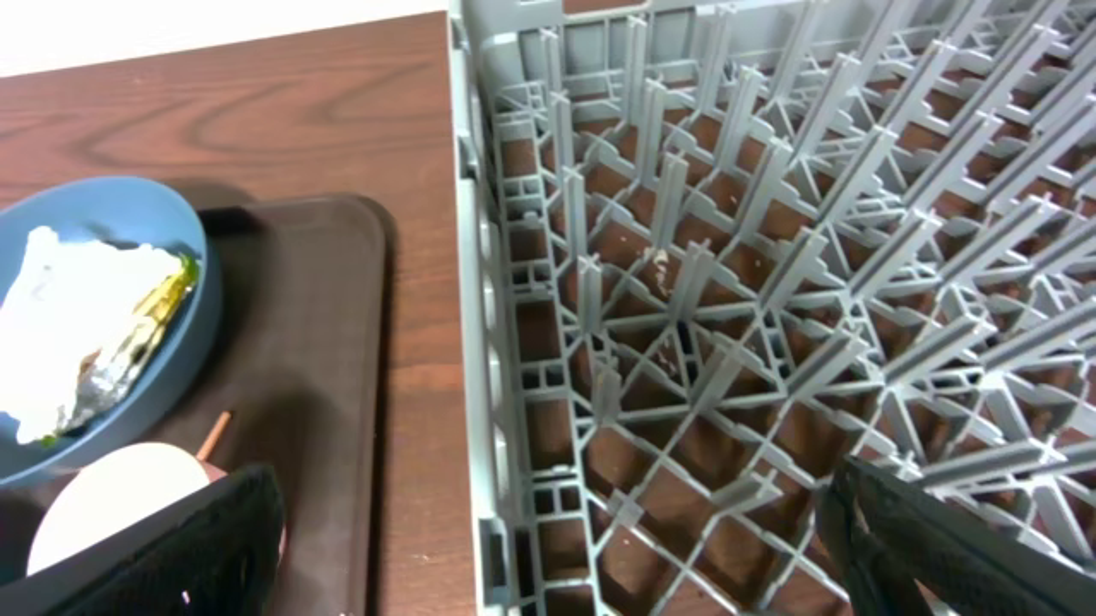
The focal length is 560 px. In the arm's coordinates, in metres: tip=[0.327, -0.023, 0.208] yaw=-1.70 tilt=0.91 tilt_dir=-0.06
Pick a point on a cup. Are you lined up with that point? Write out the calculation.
Cup: pixel (103, 503)
Going straight down, the gripper lands at: (582, 566)
Offset right in the picture ~ -0.198 m
Offset up in the picture ~ 0.020 m
Picture right, in the arm's axes = (cos(yaw), sin(yaw)) = (cos(-1.70), sin(-1.70)) = (-0.129, -0.992)
Picture up, in the arm's axes = (-sin(yaw), cos(yaw)) = (0.992, -0.129)
Move = offset right * picture right + offset up * picture up = -0.198 * (-0.129, -0.992) + 0.020 * (0.992, -0.129) = (0.045, 0.194) m
New position = tip + move = (0.327, -0.023) + (0.045, 0.194) = (0.372, 0.171) m
Distance to move = sqrt(0.045**2 + 0.194**2) = 0.199 m
Lined up (within 0.02 m)? 0.199 >= 0.02, so no
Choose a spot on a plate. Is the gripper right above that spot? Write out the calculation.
Plate: pixel (103, 216)
Going straight down, the gripper lands at: (582, 566)
Offset right in the picture ~ -0.316 m
Offset up in the picture ~ 0.212 m
Picture right, in the arm's axes = (cos(yaw), sin(yaw)) = (cos(-1.70), sin(-1.70)) = (-0.129, -0.992)
Picture up, in the arm's axes = (-sin(yaw), cos(yaw)) = (0.992, -0.129)
Move = offset right * picture right + offset up * picture up = -0.316 * (-0.129, -0.992) + 0.212 * (0.992, -0.129) = (0.251, 0.286) m
New position = tip + move = (0.327, -0.023) + (0.251, 0.286) = (0.578, 0.263) m
Distance to move = sqrt(0.251**2 + 0.286**2) = 0.381 m
Lined up (within 0.02 m)? 0.381 >= 0.02, so no
